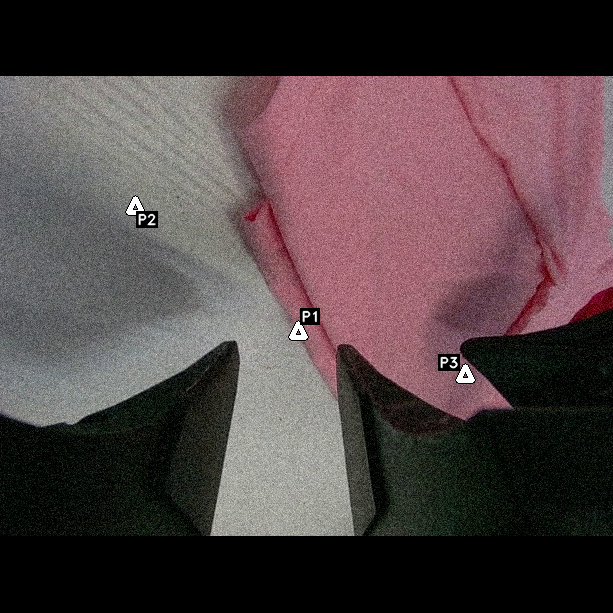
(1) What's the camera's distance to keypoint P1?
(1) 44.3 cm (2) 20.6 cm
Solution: 2
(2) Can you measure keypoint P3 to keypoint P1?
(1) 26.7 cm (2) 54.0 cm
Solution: 1
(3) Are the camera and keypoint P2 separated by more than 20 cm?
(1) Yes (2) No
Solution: 2
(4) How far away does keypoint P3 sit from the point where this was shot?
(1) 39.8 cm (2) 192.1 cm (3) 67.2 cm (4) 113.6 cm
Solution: 1
